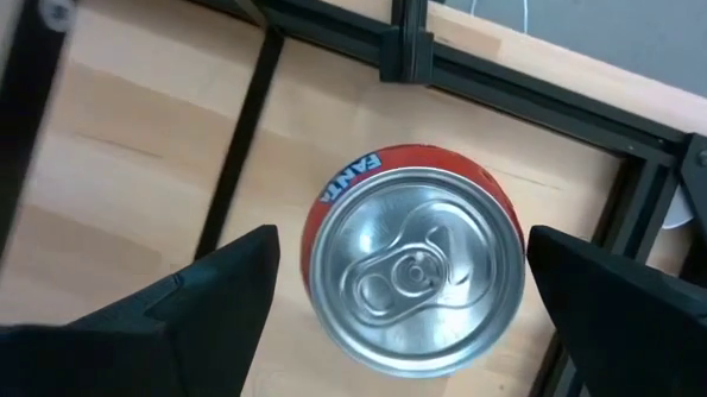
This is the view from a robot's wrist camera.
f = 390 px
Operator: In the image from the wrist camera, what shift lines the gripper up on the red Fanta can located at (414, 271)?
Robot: 0.1 cm left and 0.1 cm down
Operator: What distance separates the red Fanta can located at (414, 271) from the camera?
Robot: 9.9 cm
